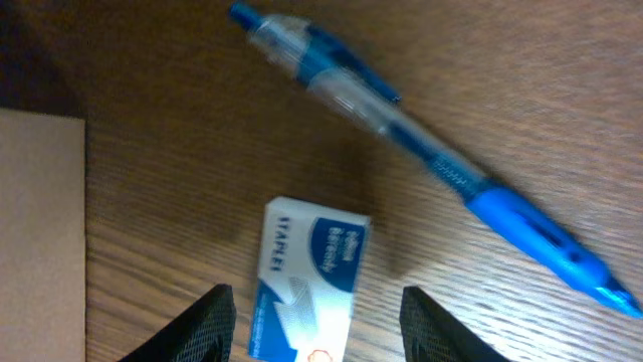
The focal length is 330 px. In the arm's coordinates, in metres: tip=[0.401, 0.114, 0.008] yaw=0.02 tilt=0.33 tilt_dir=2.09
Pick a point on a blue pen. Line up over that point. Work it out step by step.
Blue pen: at (313, 56)
Spot straight below the gripper: (318, 298)
Error right in the image ≈ -0.003 m
Error up in the image ≈ 0.070 m
Image right, in the arm's axes = (cos(yaw), sin(yaw)) = (cos(0.02), sin(0.02)) = (1.000, 0.020)
Image up, in the arm's axes = (-sin(yaw), cos(yaw)) = (-0.020, 1.000)
Move = error right * image right + error up * image up = -0.003 * (1.000, 0.020) + 0.070 * (-0.020, 1.000) = (-0.004, 0.070) m
Target = tip + move = (0.401, 0.114) + (-0.004, 0.070) = (0.397, 0.184) m
Length of the move = sqrt((-0.004)^2 + 0.070^2) = 0.070 m
Lined up to begin with (within 0.02 m)? 0.070 >= 0.02, so no
